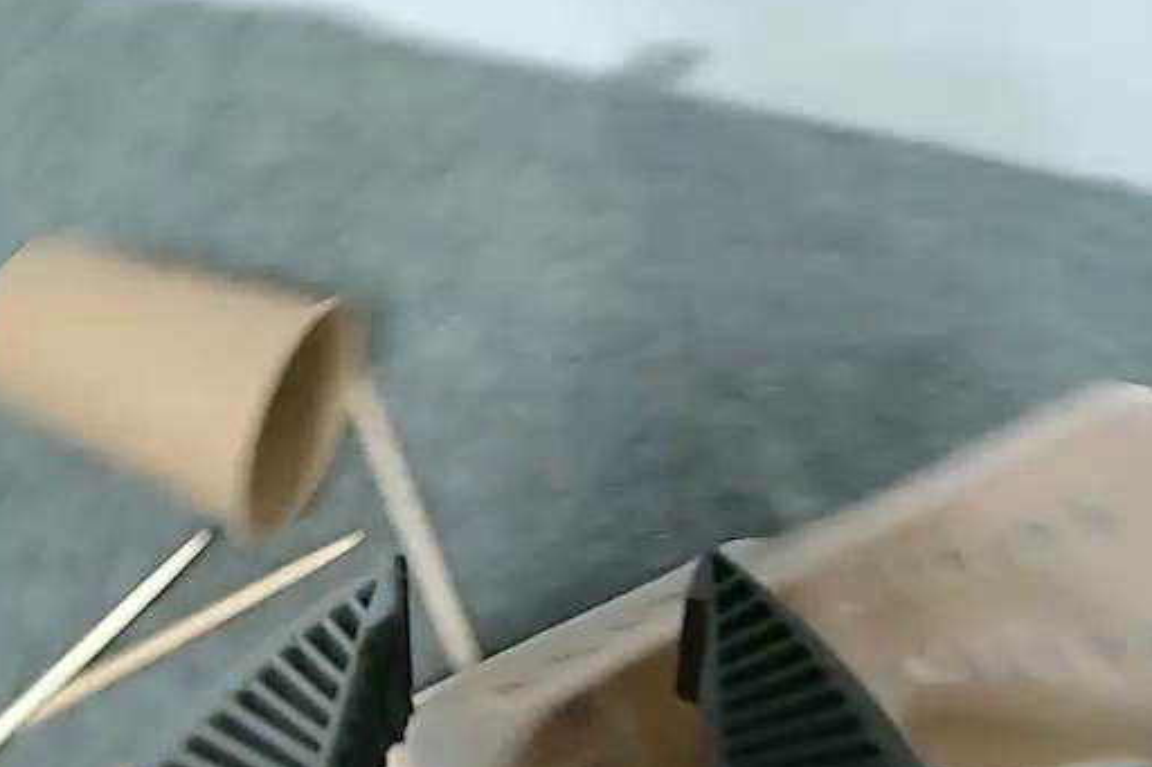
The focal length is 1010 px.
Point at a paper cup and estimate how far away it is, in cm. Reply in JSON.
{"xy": [167, 374], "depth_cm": 26.8}
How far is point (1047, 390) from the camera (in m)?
0.349
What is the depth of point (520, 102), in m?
0.367
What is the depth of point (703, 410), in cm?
33.9
